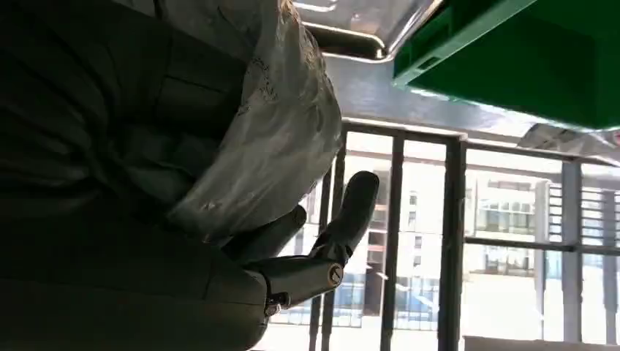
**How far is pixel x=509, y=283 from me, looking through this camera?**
About 2.73 m.

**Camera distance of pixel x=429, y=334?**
About 2.67 m.

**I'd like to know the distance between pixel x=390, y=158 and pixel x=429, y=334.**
About 1.55 m.

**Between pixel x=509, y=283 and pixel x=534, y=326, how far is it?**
About 0.42 m.

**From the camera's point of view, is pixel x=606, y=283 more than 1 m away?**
Yes.

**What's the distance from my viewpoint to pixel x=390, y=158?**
About 2.85 m.

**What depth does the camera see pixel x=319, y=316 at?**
About 2.69 m.

